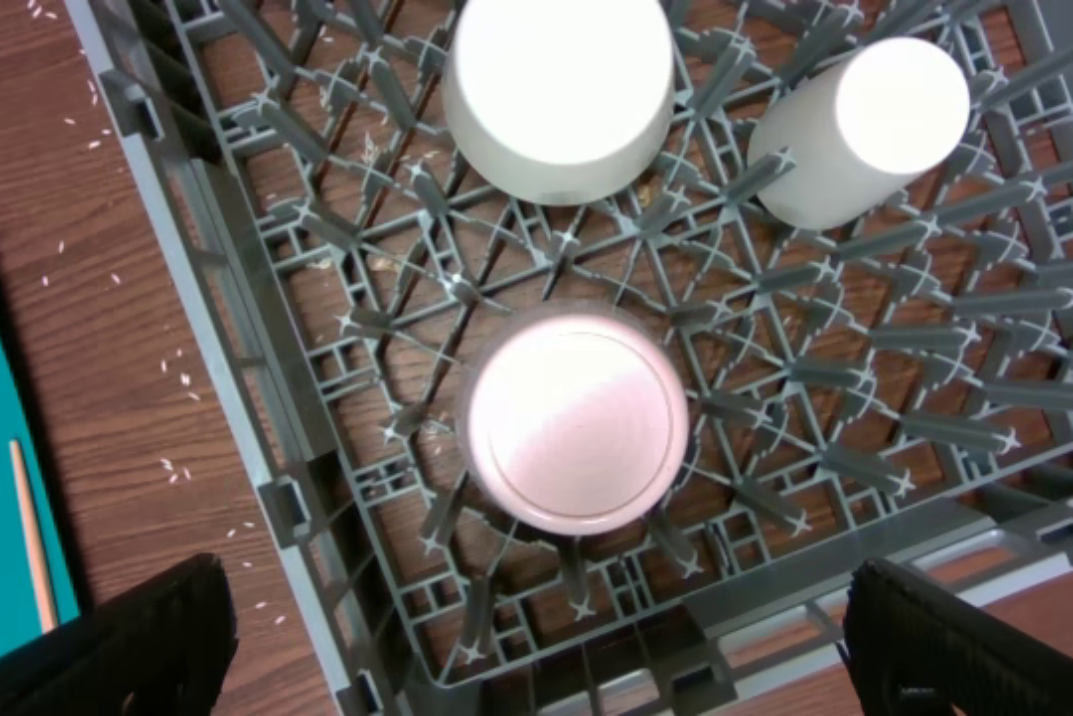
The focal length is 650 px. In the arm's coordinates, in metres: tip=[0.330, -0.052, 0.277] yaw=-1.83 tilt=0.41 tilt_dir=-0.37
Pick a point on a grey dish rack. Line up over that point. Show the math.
Grey dish rack: at (287, 458)
Going straight down, the gripper lands at: (518, 425)
Gap right in the image ≈ -0.107 m
Gap up in the image ≈ -0.018 m
Image right, in the arm's axes = (cos(yaw), sin(yaw)) = (cos(-1.83), sin(-1.83)) = (-0.256, -0.967)
Image up, in the arm's axes = (-sin(yaw), cos(yaw)) = (0.967, -0.256)
Move = gap right · image right + gap up · image up = -0.107 · (-0.256, -0.967) + (-0.018) · (0.967, -0.256) = (0.010, 0.108) m
Goal = tip + move = (0.330, -0.052) + (0.010, 0.108) = (0.340, 0.056) m
Distance to move = √(0.010² + 0.108²) = 0.108 m
Lined up before the move (within 0.02 m)? 0.108 ≥ 0.02, so no
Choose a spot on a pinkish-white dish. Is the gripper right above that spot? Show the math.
Pinkish-white dish: at (581, 422)
Going straight down, the gripper lands at: (518, 425)
Gap right in the image ≈ 0.028 m
Gap up in the image ≈ 0.001 m
Image right, in the arm's axes = (cos(yaw), sin(yaw)) = (cos(-1.83), sin(-1.83)) = (-0.256, -0.967)
Image up, in the arm's axes = (-sin(yaw), cos(yaw)) = (0.967, -0.256)
Move = gap right · image right + gap up · image up = 0.028 · (-0.256, -0.967) + 0.001 · (0.967, -0.256) = (-0.006, -0.027) m
Goal = tip + move = (0.330, -0.052) + (-0.006, -0.027) = (0.324, -0.079) m
Distance to move = √((-0.006)² + (-0.027)²) = 0.028 m
Lined up (within 0.02 m)? 0.028 ≥ 0.02, so no
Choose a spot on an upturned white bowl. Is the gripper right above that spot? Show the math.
Upturned white bowl: at (563, 90)
Going straight down, the gripper lands at: (518, 425)
Gap right in the image ≈ 0.019 m
Gap up in the image ≈ 0.147 m
Image right, in the arm's axes = (cos(yaw), sin(yaw)) = (cos(-1.83), sin(-1.83)) = (-0.256, -0.967)
Image up, in the arm's axes = (-sin(yaw), cos(yaw)) = (0.967, -0.256)
Move = gap right · image right + gap up · image up = 0.019 · (-0.256, -0.967) + 0.147 · (0.967, -0.256) = (0.137, -0.056) m
Goal = tip + move = (0.330, -0.052) + (0.137, -0.056) = (0.467, -0.108) m
Distance to move = √(0.137² + (-0.056)²) = 0.148 m
Lined up (within 0.02 m)? 0.148 ≥ 0.02, so no
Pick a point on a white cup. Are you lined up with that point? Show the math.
White cup: at (861, 128)
Going straight down, the gripper lands at: (518, 425)
Gap right in the image ≈ 0.140 m
Gap up in the image ≈ 0.124 m
Image right, in the arm's axes = (cos(yaw), sin(yaw)) = (cos(-1.83), sin(-1.83)) = (-0.256, -0.967)
Image up, in the arm's axes = (-sin(yaw), cos(yaw)) = (0.967, -0.256)
Move = gap right · image right + gap up · image up = 0.140 · (-0.256, -0.967) + 0.124 · (0.967, -0.256) = (0.084, -0.167) m
Goal = tip + move = (0.330, -0.052) + (0.084, -0.167) = (0.414, -0.219) m
Distance to move = √(0.084² + (-0.167)²) = 0.187 m
Lined up (within 0.02 m)? 0.187 ≥ 0.02, so no
